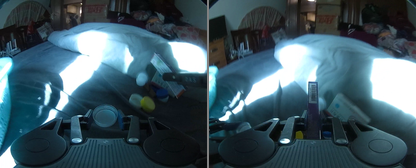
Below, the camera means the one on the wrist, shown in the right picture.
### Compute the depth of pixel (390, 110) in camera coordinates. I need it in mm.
156 millimetres

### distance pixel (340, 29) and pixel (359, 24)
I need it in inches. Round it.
22 inches

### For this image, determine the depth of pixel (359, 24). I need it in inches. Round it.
54 inches

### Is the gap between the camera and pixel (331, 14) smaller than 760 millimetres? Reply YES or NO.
NO

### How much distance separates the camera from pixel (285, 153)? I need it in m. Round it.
0.05 metres

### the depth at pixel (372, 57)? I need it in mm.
247 millimetres

